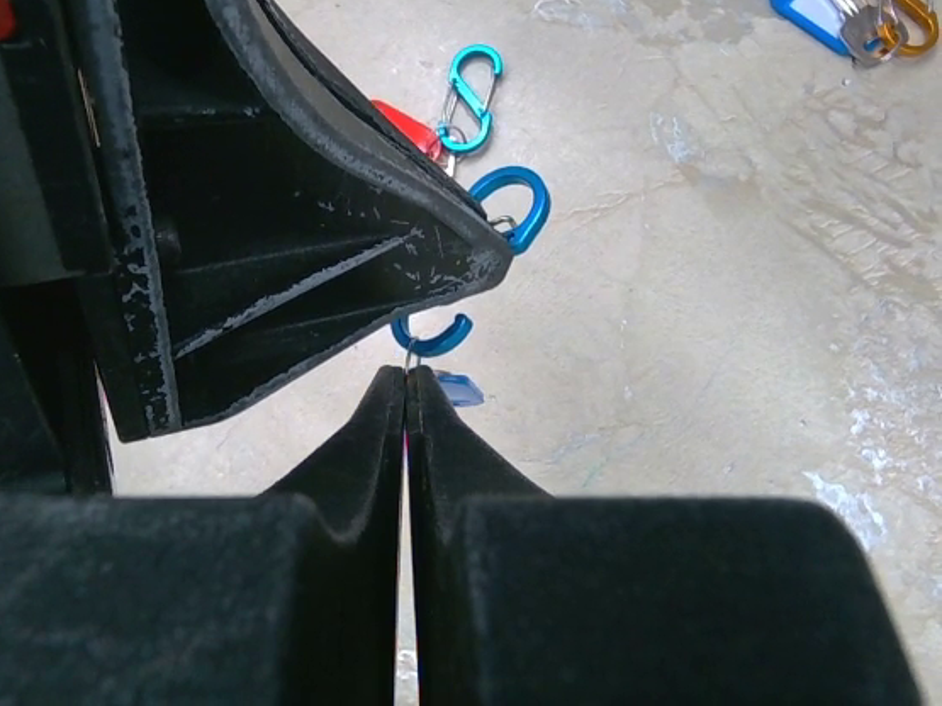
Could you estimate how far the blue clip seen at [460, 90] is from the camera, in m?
0.293 m
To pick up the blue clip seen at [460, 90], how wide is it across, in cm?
1.9 cm
